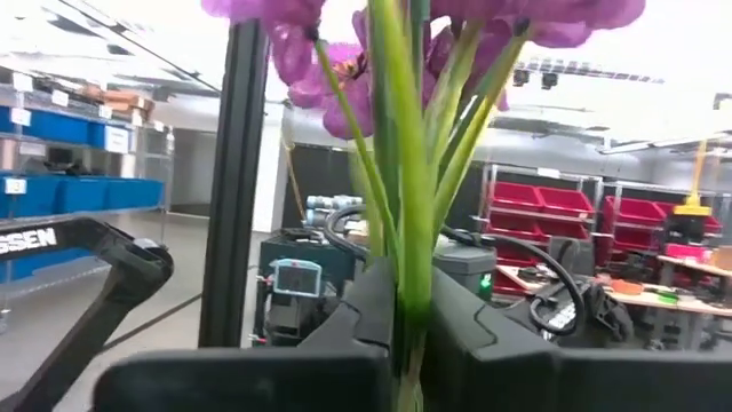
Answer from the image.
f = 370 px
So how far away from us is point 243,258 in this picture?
0.38 m

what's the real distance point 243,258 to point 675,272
4.17 m

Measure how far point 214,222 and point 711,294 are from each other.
3.91 m

